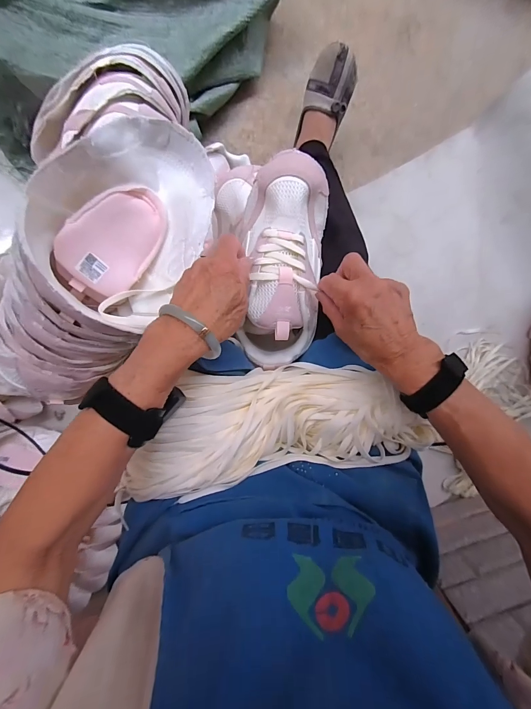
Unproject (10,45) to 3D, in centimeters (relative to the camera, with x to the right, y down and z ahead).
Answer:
(-39.9, -48.2, 50.3)

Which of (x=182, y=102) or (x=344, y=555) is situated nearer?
(x=344, y=555)

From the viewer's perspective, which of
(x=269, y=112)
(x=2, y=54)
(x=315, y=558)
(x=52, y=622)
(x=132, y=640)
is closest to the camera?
(x=52, y=622)

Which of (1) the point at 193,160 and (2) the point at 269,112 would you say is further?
(2) the point at 269,112

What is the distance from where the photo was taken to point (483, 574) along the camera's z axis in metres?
0.59

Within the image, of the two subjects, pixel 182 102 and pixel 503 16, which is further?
pixel 503 16

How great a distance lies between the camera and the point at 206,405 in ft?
1.17

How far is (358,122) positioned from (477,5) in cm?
36.3

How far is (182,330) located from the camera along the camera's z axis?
272 millimetres

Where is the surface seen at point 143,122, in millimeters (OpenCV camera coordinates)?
(-121, -230, 319)

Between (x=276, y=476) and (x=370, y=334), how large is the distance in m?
0.19

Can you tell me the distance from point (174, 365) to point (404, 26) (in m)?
0.94

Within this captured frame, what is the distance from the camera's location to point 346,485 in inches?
14.60

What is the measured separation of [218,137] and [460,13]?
596 millimetres

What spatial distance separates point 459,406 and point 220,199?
0.39 m

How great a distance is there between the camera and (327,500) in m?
0.35

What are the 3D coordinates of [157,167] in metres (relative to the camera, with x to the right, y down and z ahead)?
(-0.117, -0.202, 0.348)

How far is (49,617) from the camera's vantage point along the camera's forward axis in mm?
200

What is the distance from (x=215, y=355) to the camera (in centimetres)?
29.9

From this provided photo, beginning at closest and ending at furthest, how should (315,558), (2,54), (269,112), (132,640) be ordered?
1. (132,640)
2. (315,558)
3. (2,54)
4. (269,112)

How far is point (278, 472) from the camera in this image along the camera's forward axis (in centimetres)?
37.3

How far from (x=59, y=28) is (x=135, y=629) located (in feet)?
2.76

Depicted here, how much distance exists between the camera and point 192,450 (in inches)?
13.86
